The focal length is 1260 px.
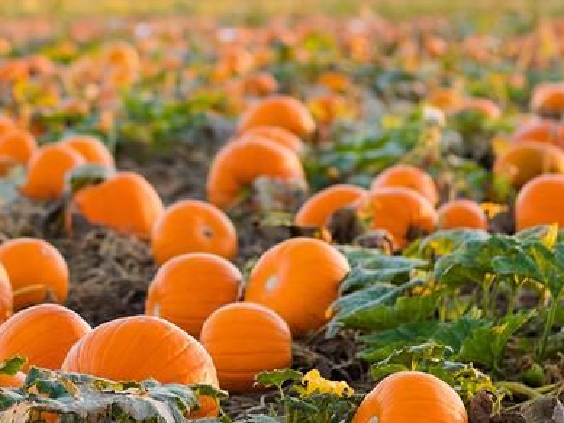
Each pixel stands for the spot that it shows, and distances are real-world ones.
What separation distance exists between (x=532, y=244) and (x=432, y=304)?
1.14 feet

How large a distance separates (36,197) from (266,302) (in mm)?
2113

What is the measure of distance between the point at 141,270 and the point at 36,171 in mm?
1047

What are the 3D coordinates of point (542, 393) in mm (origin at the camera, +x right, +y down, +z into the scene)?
(688, 479, 3326)

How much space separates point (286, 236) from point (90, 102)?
3.46 m

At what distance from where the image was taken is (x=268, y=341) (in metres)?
3.50

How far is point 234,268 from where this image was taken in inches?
159

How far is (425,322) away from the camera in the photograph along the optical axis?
11.4 feet

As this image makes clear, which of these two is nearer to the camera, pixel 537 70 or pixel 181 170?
pixel 181 170

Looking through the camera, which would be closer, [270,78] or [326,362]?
[326,362]

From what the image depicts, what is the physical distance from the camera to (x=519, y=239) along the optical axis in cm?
337

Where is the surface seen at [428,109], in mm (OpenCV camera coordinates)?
(633, -442, 5469)

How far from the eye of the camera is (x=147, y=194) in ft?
17.2

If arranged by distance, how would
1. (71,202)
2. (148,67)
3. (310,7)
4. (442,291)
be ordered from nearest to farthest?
1. (442,291)
2. (71,202)
3. (148,67)
4. (310,7)

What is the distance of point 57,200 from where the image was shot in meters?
5.50

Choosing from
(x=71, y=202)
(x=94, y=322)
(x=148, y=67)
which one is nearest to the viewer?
(x=94, y=322)

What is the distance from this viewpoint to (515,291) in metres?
3.43

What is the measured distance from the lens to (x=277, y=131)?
6168 millimetres

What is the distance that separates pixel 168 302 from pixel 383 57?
7.53 metres

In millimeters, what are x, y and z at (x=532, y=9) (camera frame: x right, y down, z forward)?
(3242, -2614, 16366)

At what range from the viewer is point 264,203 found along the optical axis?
5.31 metres

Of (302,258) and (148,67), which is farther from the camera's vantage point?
(148,67)

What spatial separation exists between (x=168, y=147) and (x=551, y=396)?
15.7 feet
